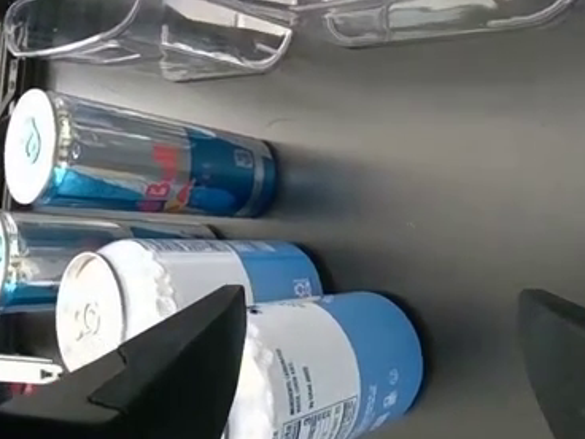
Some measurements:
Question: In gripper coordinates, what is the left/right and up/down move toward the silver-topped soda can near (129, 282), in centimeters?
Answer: 9.4 left, 4.5 down

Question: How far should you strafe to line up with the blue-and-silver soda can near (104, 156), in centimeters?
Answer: 11.5 left

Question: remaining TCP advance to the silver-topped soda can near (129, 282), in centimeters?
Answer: 9.2

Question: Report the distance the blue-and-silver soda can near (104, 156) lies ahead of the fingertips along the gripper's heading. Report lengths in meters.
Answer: 0.133

